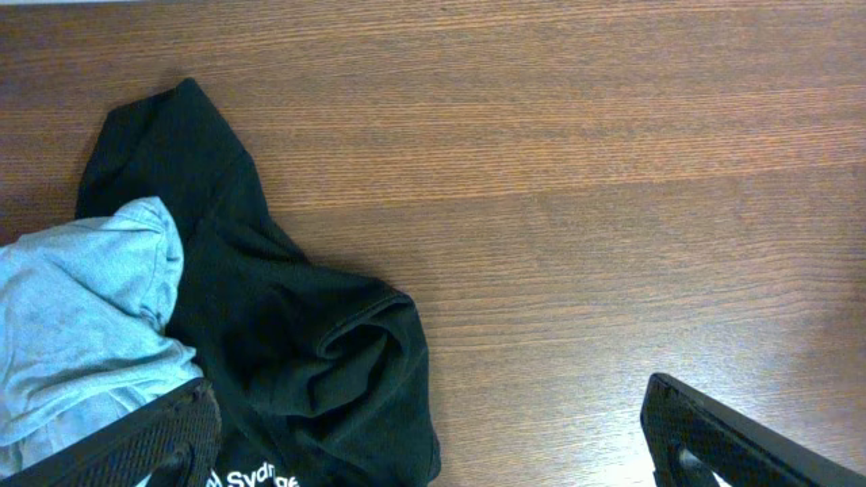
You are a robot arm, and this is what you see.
Along the approach direction, how far must the gripper still advance to reach the black shirt at (x=284, y=353) (millimeters)? A rough figure will do. Don't use digits. -> one hundred thirty-seven millimetres
Align with the black shirt at (x=284, y=353): left or right? -> left
So is the light blue garment at (x=81, y=325) left of the fingers, or right of them? -> left
what's the forward distance to the light blue garment at (x=81, y=325) from the fingertips along the tool axis
Answer in millimeters. A rough figure will do. Don't use digits. -> one hundred twenty-one millimetres
